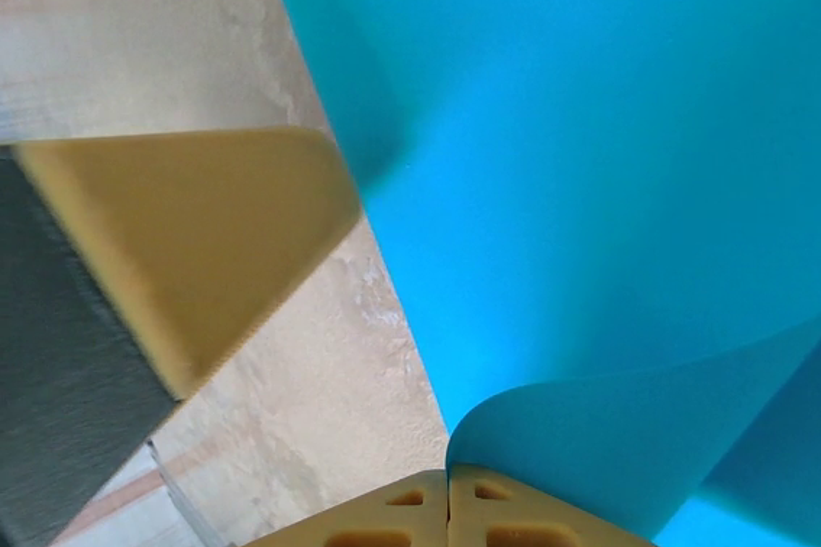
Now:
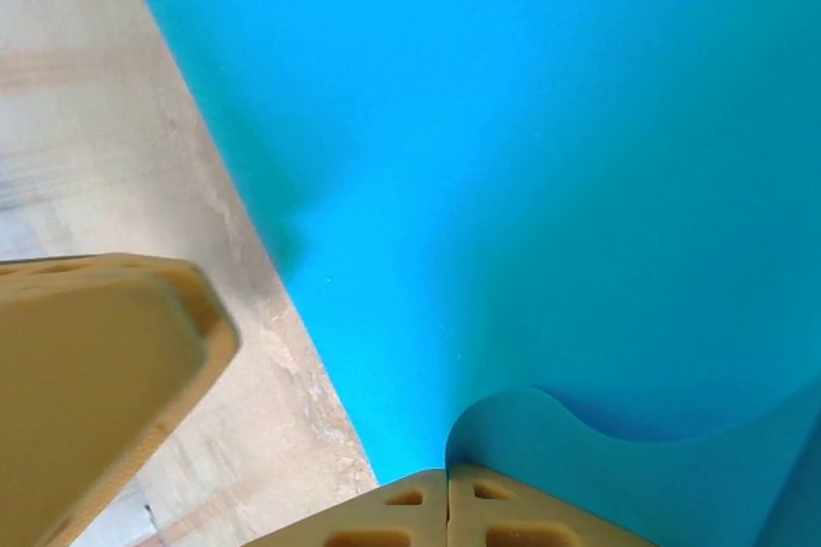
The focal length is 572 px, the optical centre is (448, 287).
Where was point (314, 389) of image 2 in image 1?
[370, 274]
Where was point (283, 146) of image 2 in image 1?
[368, 25]
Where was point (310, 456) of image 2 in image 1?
[356, 345]
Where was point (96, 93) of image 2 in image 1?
out of view
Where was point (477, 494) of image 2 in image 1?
on the gripper
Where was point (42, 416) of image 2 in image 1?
[190, 228]
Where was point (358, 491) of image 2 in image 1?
[407, 370]
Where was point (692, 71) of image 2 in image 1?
out of view
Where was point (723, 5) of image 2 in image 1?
out of view
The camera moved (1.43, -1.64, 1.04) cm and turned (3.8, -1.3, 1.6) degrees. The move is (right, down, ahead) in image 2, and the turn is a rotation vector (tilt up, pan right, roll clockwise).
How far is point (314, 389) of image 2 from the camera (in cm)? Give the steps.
Same point in image 1: (370, 274)
Lens distortion: small
With the camera's turn undone = (370, 274) rotated by (-3.8, 1.3, -1.6) degrees = (383, 314)
Disparity in y = 314 − 389 = -75 px
Pixels from centre = 314 − 287 = 27 px
Depth = (focal length × move down − pixels from centre × move ahead) ÷ disparity = (572 × (-1.64) − 27 × 1.04) ÷ (-75) = (-938.08 − 28.08) ÷ (-75) = -966.16 ÷ (-75) = 12.9 cm
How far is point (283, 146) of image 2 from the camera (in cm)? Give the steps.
Same point in image 1: (368, 25)
Lens distortion: small
With the camera's turn undone = (368, 25) rotated by (-3.8, 1.3, -1.6) degrees = (377, 72)
Disparity in x = 377 − 283 = 94 px
Pixels from centre = 377 − 448 = -71 px
Depth = (focal length × move right − pixels from centre × move ahead) ÷ disparity = (572 × 1.43 − (-71) × 1.04) ÷ 94 = (817.96 − (-73.84)) ÷ 94 = 891.8 ÷ 94 = 9.5 cm
